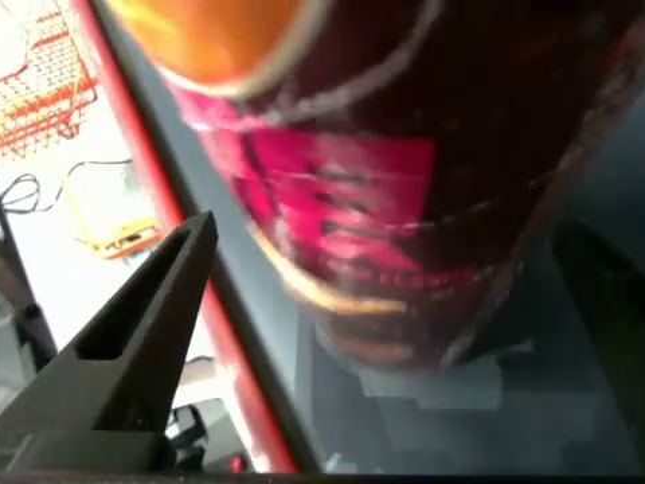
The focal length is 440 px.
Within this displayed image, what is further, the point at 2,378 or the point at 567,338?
the point at 2,378

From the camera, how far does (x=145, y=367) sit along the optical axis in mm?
82

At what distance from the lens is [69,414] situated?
6.8cm

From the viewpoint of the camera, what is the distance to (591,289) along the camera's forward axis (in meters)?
0.097

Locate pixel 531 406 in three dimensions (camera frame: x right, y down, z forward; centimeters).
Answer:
(8.0, 6.3, 16.1)

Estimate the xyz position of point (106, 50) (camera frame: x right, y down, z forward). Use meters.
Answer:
(-0.118, -0.106, 0.249)

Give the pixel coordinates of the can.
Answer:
(426, 175)

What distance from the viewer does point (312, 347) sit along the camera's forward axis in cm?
18.3

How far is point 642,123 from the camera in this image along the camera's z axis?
7.56 inches

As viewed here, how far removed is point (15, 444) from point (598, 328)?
0.110 m

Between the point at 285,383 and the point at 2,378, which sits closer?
the point at 285,383

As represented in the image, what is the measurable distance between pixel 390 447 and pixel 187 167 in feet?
0.509

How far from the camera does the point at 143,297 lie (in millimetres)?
93

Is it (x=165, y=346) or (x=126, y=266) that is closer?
(x=165, y=346)

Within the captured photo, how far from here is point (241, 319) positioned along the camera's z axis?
0.191m

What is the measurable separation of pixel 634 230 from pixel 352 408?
142 millimetres

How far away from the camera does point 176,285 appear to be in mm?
95

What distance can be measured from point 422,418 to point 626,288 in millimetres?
103
